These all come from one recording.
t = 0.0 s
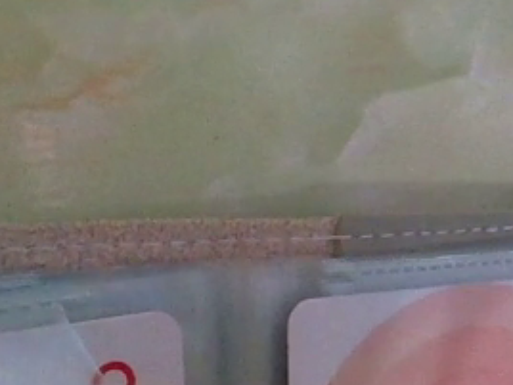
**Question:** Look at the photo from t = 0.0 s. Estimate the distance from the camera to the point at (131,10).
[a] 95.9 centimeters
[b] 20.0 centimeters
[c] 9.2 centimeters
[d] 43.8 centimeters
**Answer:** c

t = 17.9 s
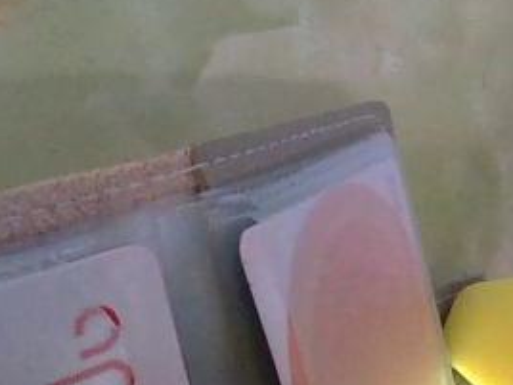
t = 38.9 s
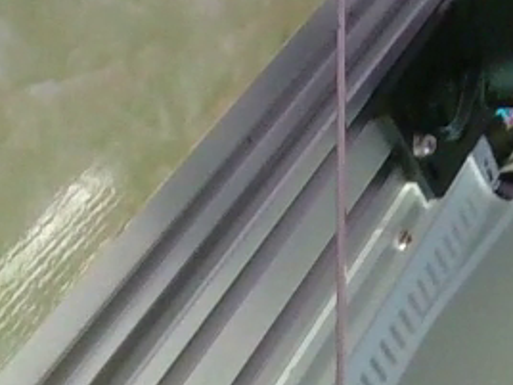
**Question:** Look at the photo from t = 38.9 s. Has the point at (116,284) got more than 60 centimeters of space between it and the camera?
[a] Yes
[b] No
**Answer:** b

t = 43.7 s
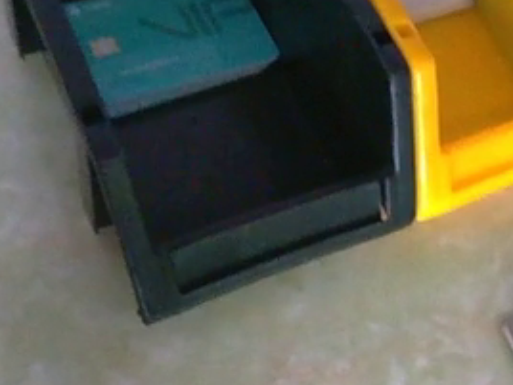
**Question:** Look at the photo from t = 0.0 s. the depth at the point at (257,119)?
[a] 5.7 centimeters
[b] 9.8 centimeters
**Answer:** b

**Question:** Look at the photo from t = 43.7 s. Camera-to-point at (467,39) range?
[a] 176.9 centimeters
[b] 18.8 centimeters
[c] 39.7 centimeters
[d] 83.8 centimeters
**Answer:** c

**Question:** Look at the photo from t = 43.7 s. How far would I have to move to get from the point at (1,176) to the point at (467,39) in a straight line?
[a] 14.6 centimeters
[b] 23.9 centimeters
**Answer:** b

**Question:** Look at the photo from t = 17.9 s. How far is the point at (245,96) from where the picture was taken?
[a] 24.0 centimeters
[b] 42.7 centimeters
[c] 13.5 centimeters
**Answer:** c

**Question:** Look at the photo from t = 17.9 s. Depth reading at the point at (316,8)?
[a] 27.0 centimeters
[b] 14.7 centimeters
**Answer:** b

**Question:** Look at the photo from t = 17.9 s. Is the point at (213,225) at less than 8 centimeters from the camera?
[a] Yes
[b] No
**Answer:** b

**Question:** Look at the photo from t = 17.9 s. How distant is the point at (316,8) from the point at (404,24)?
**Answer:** 2.3 centimeters

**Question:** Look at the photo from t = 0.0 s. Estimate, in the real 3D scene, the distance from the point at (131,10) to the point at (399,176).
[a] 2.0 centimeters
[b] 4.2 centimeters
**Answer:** b

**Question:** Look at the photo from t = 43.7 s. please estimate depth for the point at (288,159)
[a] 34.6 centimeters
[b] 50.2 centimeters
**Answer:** a

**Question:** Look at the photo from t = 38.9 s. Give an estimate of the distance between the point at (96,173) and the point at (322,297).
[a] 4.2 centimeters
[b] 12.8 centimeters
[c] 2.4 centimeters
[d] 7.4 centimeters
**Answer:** b

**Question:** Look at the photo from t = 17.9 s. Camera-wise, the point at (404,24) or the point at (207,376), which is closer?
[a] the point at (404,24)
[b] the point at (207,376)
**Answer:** b

